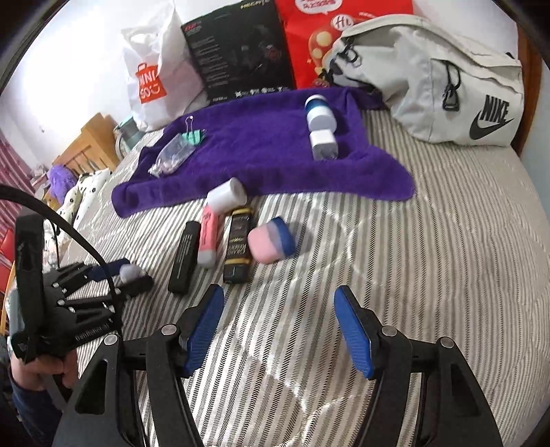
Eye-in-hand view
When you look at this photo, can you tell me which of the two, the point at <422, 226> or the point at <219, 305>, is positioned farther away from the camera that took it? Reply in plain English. The more distant is the point at <422, 226>.
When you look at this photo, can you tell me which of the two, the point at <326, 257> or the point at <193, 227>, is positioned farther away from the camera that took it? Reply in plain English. The more distant is the point at <193, 227>.
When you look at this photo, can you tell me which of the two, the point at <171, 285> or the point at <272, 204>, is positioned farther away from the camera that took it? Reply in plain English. The more distant is the point at <272, 204>.
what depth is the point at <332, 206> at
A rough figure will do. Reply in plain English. Estimated at 20 centimetres.
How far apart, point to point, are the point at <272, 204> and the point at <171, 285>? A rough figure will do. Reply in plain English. 13 centimetres or so.
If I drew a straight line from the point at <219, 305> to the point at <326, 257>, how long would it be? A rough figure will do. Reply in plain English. Close to 10 centimetres.
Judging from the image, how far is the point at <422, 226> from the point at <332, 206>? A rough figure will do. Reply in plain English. Just about 9 centimetres.
